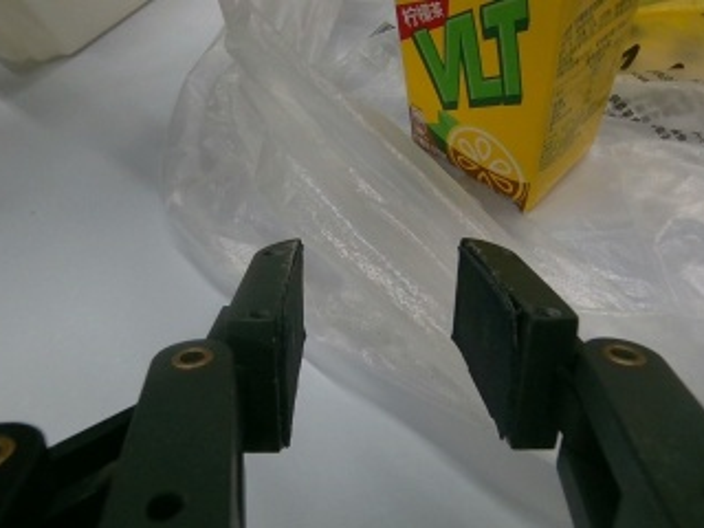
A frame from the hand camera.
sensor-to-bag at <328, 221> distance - 20 centimetres
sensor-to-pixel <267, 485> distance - 15 centimetres
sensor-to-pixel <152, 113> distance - 27 centimetres
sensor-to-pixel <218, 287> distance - 20 centimetres
